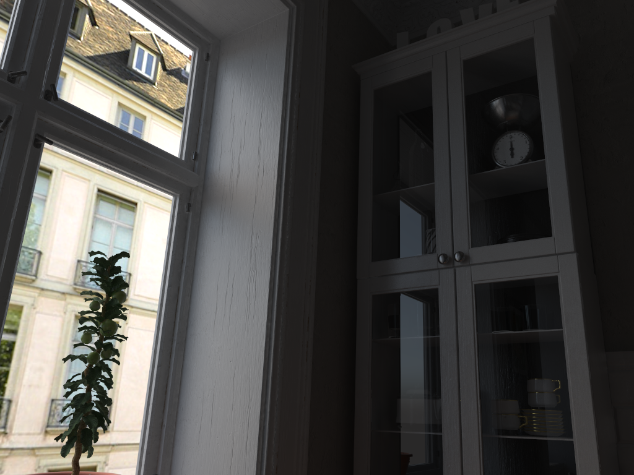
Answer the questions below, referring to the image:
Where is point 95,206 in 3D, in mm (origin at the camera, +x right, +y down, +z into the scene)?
(-2562, -327, 5734)

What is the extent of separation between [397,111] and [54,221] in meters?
4.32

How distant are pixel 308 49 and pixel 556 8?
0.93m

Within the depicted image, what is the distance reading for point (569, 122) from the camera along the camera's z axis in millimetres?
2012

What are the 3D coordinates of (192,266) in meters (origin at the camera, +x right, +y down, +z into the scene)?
(-0.54, 0.11, 2.00)

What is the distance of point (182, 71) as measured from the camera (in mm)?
7066

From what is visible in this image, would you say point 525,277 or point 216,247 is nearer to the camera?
point 525,277

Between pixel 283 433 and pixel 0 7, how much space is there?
17.8ft

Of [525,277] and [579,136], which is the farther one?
[579,136]

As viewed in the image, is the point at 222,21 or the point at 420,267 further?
the point at 222,21

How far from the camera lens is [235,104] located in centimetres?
213

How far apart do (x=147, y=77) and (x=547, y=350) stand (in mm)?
6143

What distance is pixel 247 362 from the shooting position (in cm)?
174

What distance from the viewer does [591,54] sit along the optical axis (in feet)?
7.51

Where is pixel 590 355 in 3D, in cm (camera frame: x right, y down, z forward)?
(74, 35, 163)

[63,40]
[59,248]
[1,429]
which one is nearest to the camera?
[63,40]

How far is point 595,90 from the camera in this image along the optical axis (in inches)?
88.0

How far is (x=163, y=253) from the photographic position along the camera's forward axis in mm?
6392

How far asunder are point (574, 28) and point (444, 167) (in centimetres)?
94

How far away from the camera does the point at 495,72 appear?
2.06m

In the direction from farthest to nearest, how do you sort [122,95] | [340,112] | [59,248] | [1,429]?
[122,95]
[59,248]
[1,429]
[340,112]

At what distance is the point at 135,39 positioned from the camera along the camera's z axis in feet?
21.3

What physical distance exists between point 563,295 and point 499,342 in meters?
0.25
